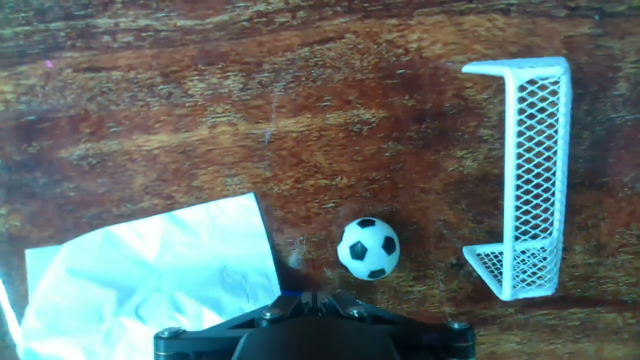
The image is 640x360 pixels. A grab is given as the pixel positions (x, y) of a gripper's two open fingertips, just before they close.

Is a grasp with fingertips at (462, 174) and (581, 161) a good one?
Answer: Yes

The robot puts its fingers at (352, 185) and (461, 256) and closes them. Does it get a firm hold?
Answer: No

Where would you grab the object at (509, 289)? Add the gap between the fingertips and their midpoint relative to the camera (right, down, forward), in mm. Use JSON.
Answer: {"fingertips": [[462, 211], [593, 142]], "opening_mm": 75, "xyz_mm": [108, 1, 239]}

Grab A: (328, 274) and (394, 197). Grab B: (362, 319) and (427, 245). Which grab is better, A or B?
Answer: A

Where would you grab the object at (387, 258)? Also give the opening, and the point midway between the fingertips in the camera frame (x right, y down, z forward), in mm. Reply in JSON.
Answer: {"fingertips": [[321, 254], [410, 223]], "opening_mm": 57, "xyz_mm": [26, 38, 270]}

